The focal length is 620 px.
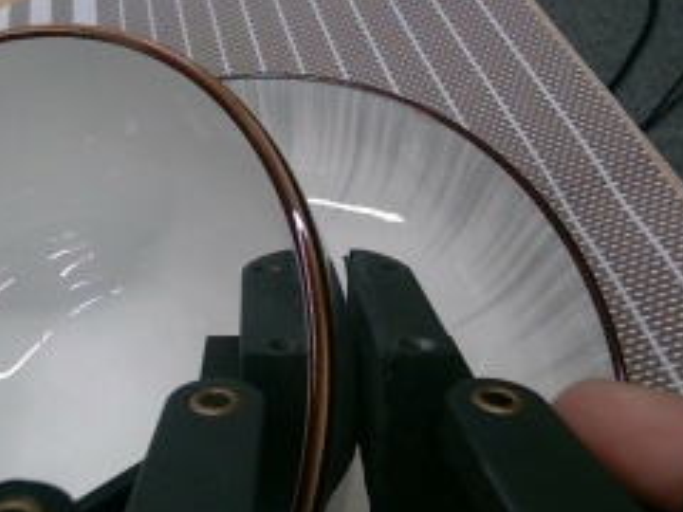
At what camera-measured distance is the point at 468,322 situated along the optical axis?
145 mm

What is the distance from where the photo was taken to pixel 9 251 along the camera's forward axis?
160 millimetres

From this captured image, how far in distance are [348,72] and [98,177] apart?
0.10 metres

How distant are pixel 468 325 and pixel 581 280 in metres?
0.03

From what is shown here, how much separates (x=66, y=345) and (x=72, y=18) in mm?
175

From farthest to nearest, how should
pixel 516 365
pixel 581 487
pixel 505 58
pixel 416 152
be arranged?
pixel 505 58 > pixel 416 152 > pixel 516 365 > pixel 581 487

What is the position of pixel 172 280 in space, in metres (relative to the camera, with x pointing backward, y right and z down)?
(-0.159, -0.045, 0.006)

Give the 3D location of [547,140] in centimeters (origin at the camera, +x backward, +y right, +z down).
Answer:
(-18.2, 5.7, -3.2)

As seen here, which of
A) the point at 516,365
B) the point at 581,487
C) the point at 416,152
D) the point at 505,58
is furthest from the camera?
the point at 505,58

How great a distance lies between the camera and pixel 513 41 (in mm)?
205

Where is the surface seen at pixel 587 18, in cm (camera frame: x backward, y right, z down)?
(-114.3, 42.7, -41.7)

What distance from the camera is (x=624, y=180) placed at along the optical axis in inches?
6.69

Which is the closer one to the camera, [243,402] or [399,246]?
[243,402]

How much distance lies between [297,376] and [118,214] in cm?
10.2

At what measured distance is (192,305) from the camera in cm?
15.7

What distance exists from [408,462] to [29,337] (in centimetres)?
12.8

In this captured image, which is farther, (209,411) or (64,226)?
(64,226)

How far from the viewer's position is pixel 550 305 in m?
0.13

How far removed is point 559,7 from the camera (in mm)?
1173

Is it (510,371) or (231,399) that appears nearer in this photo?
(231,399)

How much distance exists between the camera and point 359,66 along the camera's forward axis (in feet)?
0.70

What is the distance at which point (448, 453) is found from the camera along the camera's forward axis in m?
0.07

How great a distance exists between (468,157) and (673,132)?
970 mm
